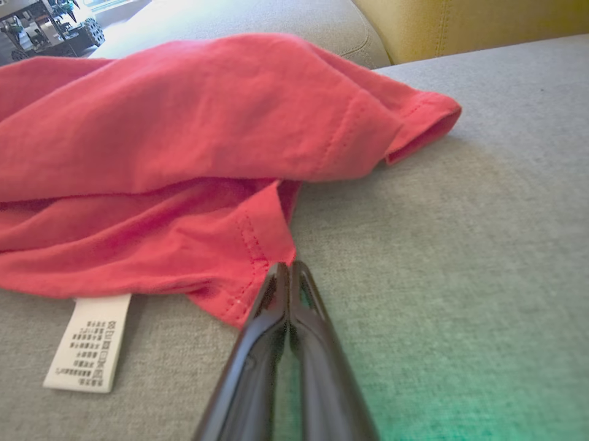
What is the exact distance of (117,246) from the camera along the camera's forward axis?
147 millimetres

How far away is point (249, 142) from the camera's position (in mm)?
138

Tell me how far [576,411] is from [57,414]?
0.581 ft

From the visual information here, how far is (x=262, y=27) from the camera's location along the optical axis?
1.743ft

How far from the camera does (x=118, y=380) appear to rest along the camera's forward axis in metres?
0.116

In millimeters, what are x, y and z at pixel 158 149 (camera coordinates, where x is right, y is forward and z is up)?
(-65, 144, 34)

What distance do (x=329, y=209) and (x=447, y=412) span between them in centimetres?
9.7

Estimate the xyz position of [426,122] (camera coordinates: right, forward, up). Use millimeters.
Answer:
(70, 164, 52)

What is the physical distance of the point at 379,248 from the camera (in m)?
0.140

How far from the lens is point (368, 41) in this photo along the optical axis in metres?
0.429

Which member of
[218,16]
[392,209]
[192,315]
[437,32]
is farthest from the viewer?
[218,16]

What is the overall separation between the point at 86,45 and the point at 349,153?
9.428ft

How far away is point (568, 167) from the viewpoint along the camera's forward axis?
0.512 feet

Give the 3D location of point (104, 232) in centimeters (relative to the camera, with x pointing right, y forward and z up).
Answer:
(-9.2, 14.4, -0.6)

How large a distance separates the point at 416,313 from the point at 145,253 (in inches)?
4.75

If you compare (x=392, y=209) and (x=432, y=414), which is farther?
(x=392, y=209)

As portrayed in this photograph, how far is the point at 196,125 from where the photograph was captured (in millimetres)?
141

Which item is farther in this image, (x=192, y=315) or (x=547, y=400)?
(x=192, y=315)

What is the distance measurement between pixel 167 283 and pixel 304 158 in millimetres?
80

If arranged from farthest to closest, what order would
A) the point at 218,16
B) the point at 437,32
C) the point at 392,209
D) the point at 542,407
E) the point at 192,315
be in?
the point at 218,16 > the point at 437,32 > the point at 392,209 > the point at 192,315 > the point at 542,407

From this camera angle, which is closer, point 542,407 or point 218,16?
point 542,407

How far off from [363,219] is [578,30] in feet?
1.076

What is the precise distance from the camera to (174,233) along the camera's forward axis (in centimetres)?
14.4
